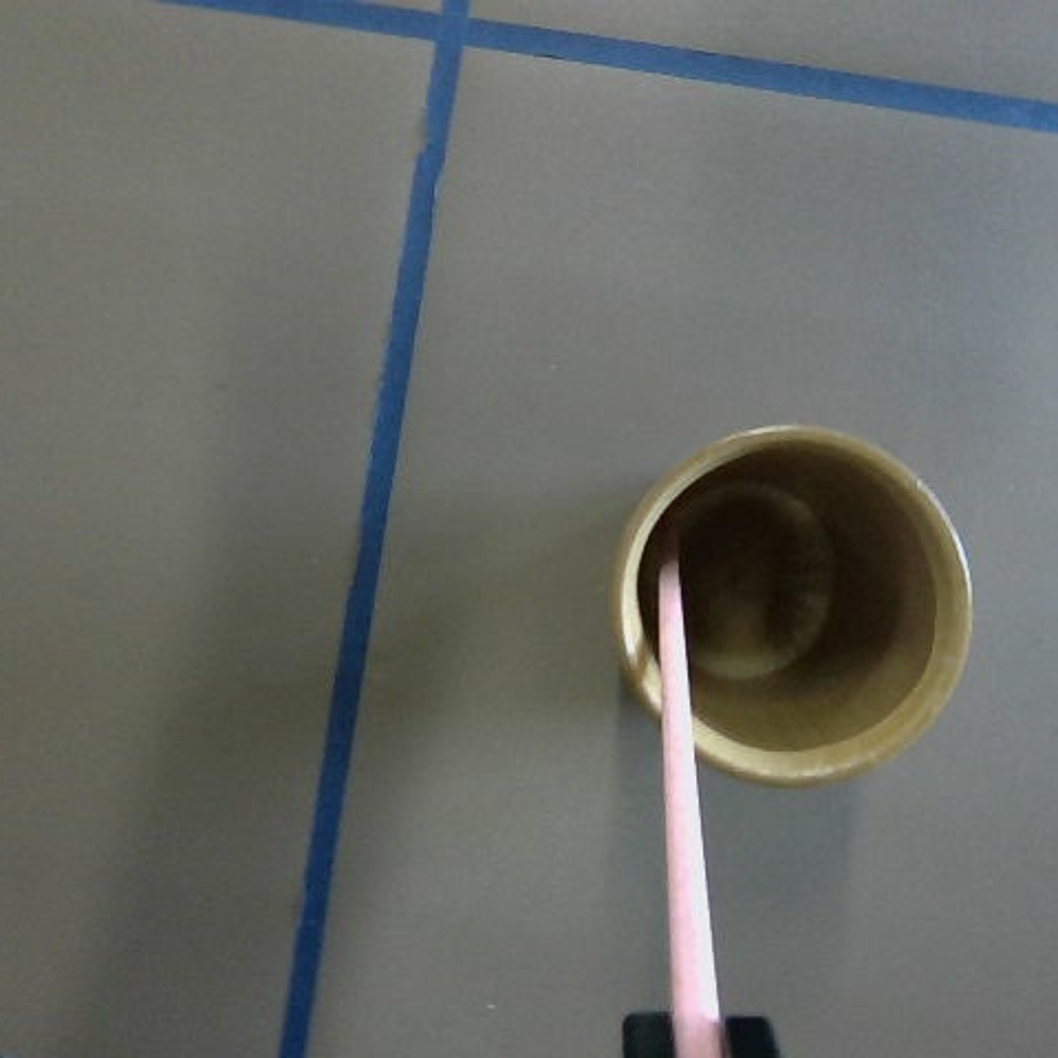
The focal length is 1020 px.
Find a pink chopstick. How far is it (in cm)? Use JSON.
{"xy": [688, 915], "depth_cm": 16.5}
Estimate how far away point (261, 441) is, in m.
0.369
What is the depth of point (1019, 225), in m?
0.359
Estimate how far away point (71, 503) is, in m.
0.372
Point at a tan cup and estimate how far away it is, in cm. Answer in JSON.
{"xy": [827, 585], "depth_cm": 33.9}
